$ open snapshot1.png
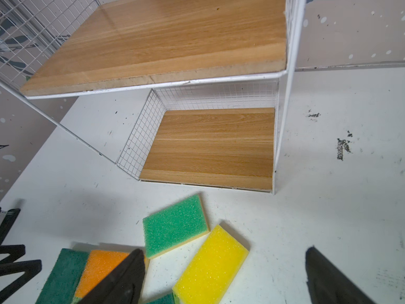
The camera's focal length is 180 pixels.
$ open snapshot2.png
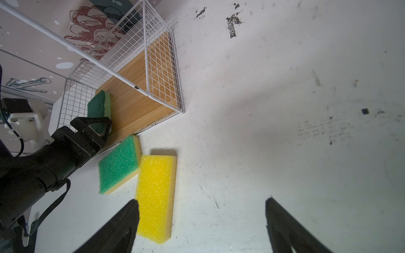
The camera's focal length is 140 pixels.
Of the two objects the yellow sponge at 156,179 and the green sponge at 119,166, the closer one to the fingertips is the yellow sponge.
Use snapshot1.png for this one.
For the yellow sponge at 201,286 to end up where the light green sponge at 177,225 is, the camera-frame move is 5 centimeters left, 7 centimeters up and 5 centimeters forward.
